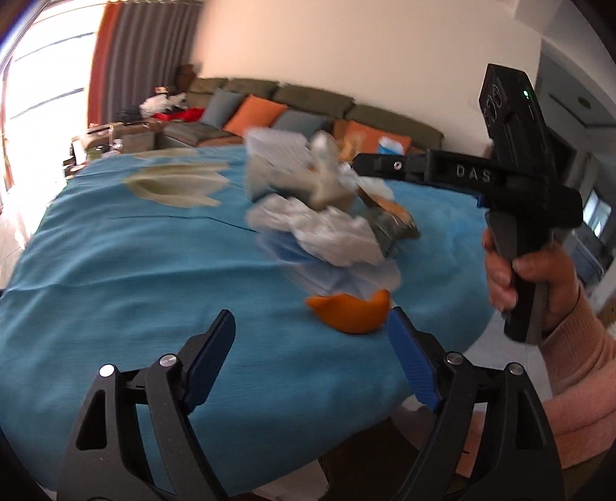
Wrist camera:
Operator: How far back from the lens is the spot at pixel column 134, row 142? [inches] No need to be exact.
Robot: Looks like 30 in.
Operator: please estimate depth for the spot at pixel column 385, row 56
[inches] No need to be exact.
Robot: The camera is 49 in from the spot at pixel column 385, row 56.
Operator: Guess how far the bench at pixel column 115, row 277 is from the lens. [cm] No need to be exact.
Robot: I'd say 13 cm.
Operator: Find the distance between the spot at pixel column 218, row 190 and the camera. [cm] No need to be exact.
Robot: About 26 cm from the camera.
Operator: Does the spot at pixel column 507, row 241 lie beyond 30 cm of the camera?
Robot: No
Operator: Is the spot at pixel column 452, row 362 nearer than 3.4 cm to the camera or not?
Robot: No
